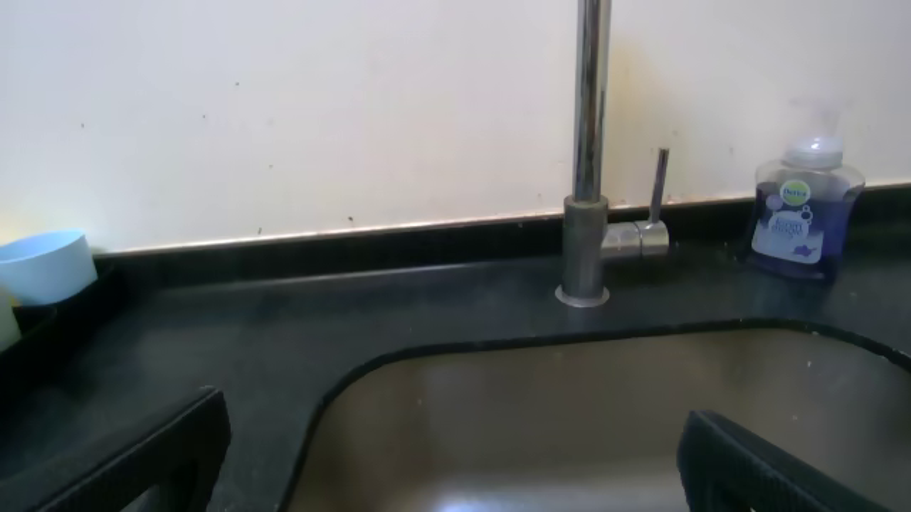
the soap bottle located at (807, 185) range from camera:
404 mm.
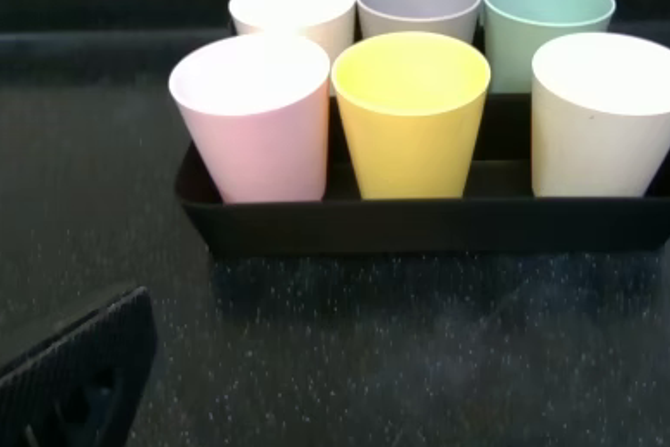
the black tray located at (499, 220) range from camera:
275 mm.
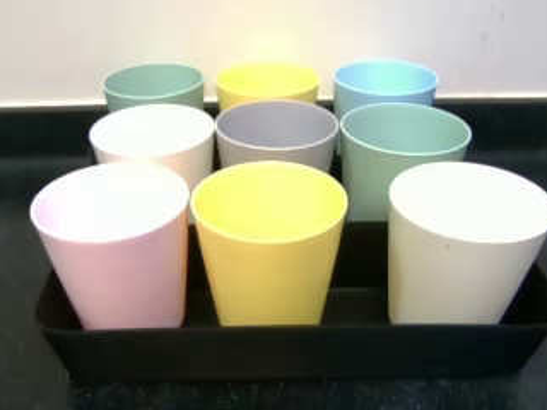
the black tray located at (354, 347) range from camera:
276 mm.
